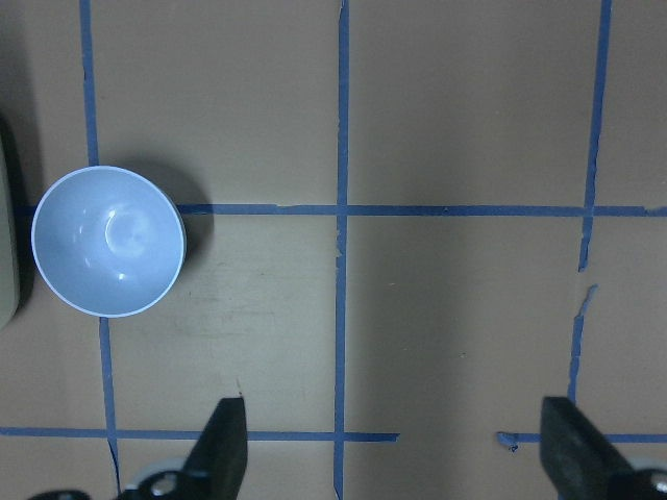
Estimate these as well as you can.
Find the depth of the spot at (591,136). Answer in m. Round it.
I'd estimate 0.46 meters.
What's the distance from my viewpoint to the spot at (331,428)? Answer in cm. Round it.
51 centimeters.
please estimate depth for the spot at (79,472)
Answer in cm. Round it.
Somewhere near 52 centimeters.
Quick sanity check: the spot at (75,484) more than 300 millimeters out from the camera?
Yes.
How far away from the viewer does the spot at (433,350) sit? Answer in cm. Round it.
I'd estimate 49 centimeters.
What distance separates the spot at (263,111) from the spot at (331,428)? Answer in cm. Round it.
Estimated: 33 centimeters.
